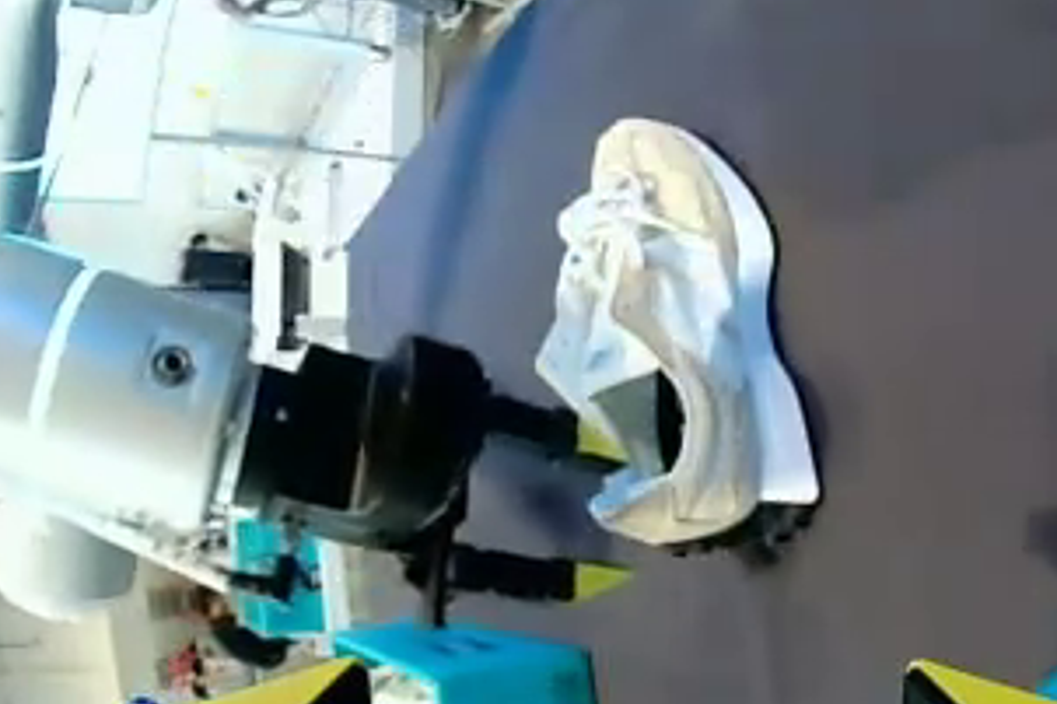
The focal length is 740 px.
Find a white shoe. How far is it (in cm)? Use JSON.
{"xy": [663, 359], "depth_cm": 38.2}
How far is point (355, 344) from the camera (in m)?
1.164
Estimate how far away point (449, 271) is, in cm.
84.0
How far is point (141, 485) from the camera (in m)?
0.226
